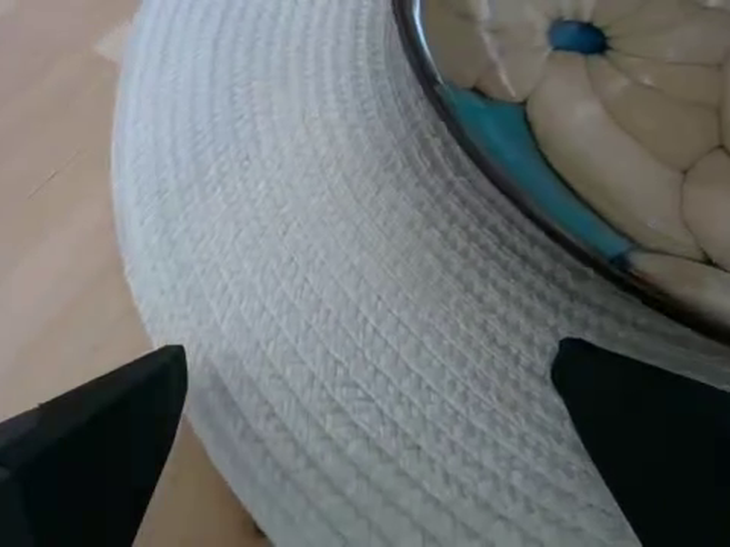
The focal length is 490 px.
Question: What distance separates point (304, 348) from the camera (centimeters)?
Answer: 11.5 cm or so.

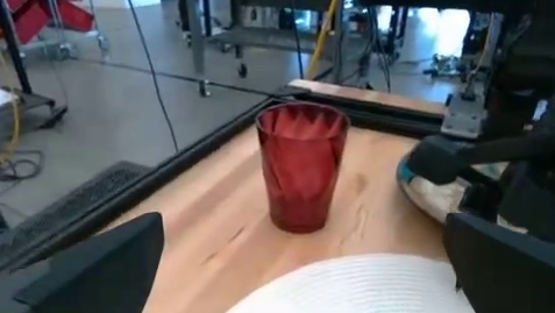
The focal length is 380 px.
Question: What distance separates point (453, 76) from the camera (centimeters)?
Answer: 370.9 cm or so.

